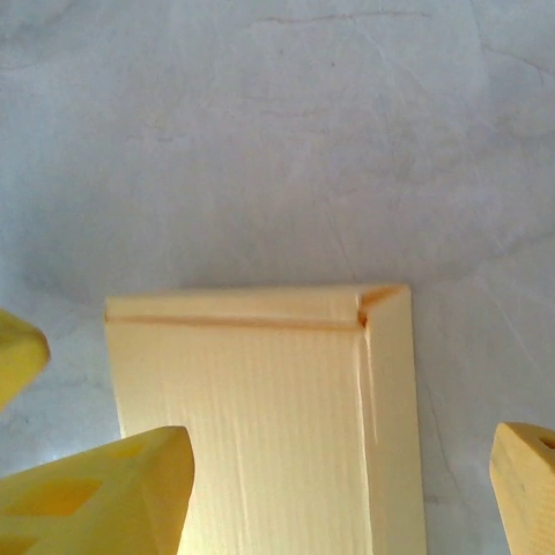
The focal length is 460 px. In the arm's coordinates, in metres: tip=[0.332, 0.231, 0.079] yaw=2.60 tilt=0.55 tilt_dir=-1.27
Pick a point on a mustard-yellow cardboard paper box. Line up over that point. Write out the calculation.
Mustard-yellow cardboard paper box: pixel (288, 384)
Where the gripper would land: (393, 394)
Gap right in the image ≈ -0.028 m
Gap up in the image ≈ 0.002 m
Image right, in the arm's axes = (cos(yaw), sin(yaw)) = (cos(2.60), sin(2.60)) = (-0.857, 0.516)
Image up, in the arm's axes = (-sin(yaw), cos(yaw)) = (-0.516, -0.857)
Move = gap right * image right + gap up * image up = -0.028 * (-0.857, 0.516) + 0.002 * (-0.516, -0.857) = (0.023, -0.016) m
Goal = tip + move = (0.332, 0.231) + (0.023, -0.016) = (0.355, 0.215) m
Distance to move = sqrt(0.023^2 + (-0.016)^2) = 0.028 m
Lined up already (within 0.02 m)? 0.028 >= 0.02, so no
